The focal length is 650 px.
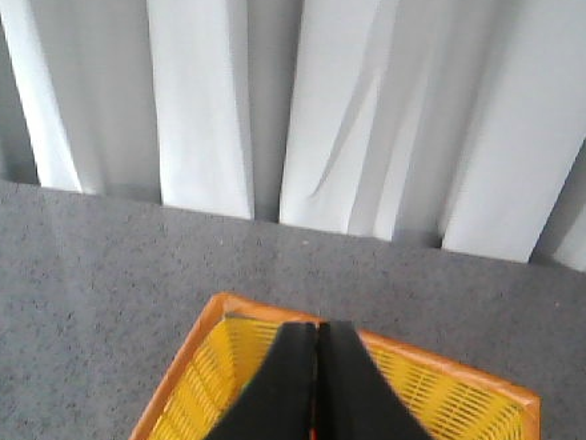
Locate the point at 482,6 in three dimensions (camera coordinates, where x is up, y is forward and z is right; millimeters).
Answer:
(174, 528, 154)

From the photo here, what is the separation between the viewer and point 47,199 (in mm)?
712

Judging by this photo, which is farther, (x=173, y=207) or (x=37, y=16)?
(x=173, y=207)

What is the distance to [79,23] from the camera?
1.948 ft

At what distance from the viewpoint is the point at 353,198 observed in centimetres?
66.9

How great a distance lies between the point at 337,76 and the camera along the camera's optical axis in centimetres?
56.0

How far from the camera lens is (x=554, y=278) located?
697mm

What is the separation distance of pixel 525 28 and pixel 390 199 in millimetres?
227

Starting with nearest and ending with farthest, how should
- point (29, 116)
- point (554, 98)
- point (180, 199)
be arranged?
point (554, 98), point (29, 116), point (180, 199)

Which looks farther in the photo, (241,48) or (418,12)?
(241,48)

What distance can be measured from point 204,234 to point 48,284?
15.8 cm

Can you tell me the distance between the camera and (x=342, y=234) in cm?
71.4

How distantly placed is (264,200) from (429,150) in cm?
19.1

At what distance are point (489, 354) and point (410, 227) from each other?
16.5 cm

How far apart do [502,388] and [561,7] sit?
0.30 m

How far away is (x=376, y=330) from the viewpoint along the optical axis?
635 mm

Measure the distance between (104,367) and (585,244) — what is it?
0.50 metres

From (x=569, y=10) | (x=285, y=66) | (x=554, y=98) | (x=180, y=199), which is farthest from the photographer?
(x=180, y=199)

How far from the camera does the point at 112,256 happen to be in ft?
2.20

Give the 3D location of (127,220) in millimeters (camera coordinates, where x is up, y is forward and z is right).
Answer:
(-1, 702, -175)

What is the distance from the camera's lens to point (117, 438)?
1.790ft

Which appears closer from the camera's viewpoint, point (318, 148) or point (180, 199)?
point (318, 148)

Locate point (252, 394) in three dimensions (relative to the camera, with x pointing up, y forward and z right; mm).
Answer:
(-23, 88, -5)
